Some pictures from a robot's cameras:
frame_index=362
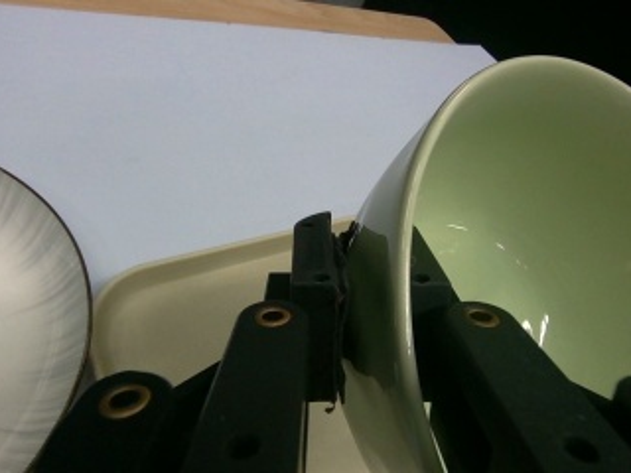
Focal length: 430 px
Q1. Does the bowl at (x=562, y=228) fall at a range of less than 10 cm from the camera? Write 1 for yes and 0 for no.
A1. 0

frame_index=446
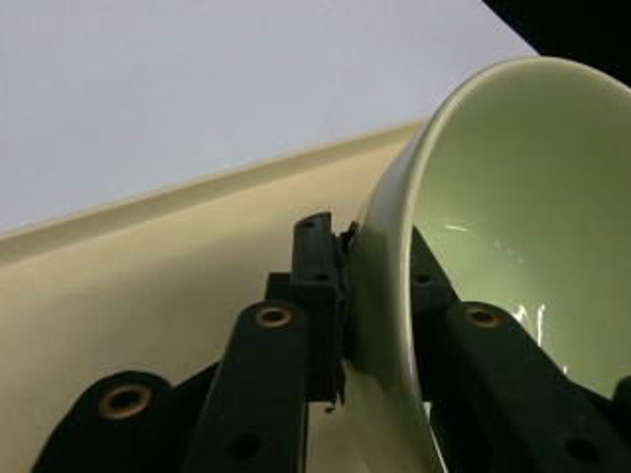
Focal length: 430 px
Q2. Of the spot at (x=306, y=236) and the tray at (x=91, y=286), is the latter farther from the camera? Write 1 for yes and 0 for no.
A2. 1

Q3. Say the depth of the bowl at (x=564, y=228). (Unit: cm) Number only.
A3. 17.5

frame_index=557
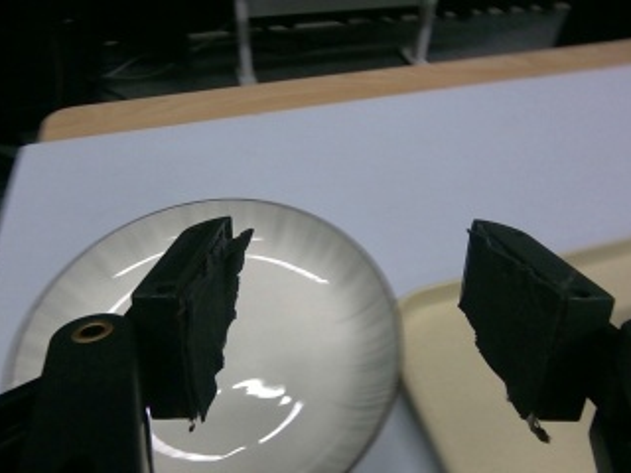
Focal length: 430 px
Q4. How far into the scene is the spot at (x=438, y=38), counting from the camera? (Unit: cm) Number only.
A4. 213.6

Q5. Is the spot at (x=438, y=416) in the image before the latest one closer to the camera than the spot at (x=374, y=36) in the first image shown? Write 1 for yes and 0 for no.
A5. 1

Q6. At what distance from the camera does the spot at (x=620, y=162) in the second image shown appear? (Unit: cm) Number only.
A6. 15.3

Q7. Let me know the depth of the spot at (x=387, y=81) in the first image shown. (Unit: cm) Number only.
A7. 44.9

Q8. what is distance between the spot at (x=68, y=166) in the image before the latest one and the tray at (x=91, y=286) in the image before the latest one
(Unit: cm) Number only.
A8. 6.8

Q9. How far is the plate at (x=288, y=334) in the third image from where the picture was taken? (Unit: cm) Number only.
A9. 23.2

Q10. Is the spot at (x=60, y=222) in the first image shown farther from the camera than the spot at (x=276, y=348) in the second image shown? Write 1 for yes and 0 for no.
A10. 1

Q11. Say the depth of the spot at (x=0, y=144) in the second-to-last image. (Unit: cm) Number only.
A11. 19.7

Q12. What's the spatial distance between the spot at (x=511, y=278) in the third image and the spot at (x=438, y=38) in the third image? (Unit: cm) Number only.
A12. 235.5

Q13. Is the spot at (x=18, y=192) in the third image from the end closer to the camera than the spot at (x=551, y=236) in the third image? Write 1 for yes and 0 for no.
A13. 1

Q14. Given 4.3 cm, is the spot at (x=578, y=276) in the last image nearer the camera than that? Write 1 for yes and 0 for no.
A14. 0

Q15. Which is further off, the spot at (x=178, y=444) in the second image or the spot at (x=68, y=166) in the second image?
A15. spot at (x=68, y=166) in the second image

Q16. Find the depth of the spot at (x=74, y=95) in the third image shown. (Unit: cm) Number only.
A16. 127.9

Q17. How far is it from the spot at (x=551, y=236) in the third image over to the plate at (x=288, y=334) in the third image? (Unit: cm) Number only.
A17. 20.0

